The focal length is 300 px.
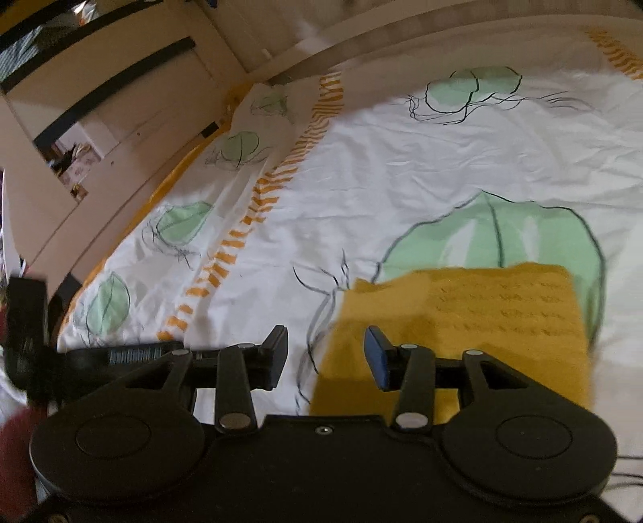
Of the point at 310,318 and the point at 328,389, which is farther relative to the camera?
the point at 310,318

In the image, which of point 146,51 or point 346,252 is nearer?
point 346,252

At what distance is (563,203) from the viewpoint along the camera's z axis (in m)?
0.20

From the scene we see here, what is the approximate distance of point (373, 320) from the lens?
0.819 feet

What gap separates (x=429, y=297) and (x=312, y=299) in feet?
0.41

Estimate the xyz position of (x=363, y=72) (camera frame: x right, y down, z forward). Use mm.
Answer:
(106, -539, 719)

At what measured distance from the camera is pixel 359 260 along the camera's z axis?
1.043 ft

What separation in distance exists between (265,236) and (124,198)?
58.1 cm

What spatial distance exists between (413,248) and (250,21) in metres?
1.09

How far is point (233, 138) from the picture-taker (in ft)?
2.33

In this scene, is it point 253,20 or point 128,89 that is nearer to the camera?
point 128,89

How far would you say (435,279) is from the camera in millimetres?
247

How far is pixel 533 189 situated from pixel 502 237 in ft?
0.26

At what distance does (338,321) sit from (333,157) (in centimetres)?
35.2

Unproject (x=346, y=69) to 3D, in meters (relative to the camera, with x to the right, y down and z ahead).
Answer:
(0.062, -0.577, 0.756)

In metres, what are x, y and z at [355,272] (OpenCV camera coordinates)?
(0.031, 0.008, 0.309)

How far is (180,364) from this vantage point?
0.08 m

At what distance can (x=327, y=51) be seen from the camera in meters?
0.82

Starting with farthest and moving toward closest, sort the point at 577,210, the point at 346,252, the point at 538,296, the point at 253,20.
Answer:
the point at 253,20 → the point at 346,252 → the point at 577,210 → the point at 538,296

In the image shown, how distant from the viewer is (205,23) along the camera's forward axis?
81.8 cm

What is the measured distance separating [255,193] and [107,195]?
50.2cm

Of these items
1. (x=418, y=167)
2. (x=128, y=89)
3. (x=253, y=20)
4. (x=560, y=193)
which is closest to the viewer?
(x=560, y=193)

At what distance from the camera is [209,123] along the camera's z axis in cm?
91.0
